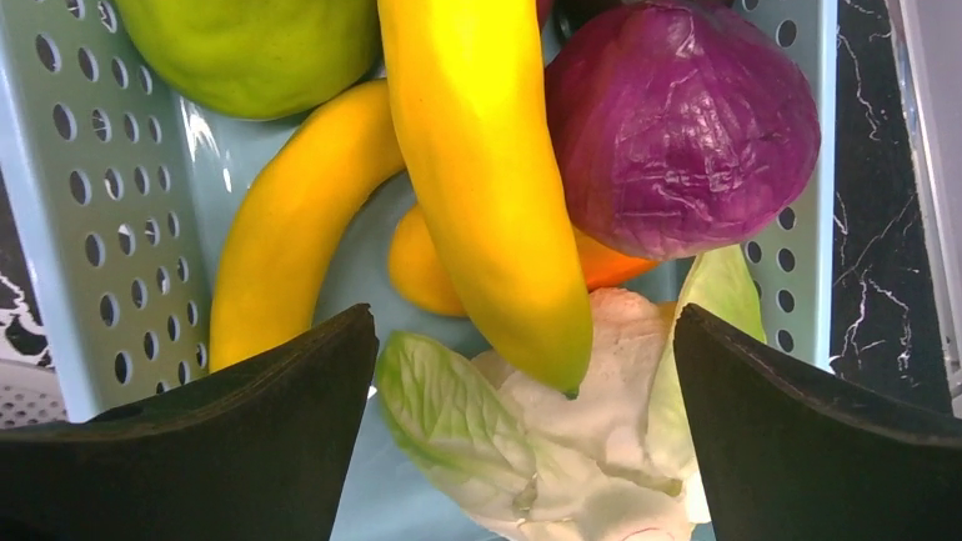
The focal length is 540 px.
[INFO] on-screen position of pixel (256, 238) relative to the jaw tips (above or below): above
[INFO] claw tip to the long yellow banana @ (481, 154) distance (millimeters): 51
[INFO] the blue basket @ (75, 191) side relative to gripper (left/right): left
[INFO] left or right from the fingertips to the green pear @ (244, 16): left
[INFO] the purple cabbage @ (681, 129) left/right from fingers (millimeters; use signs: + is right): +37
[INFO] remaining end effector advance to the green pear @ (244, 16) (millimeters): 41
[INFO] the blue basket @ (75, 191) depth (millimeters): 124
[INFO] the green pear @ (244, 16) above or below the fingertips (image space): above
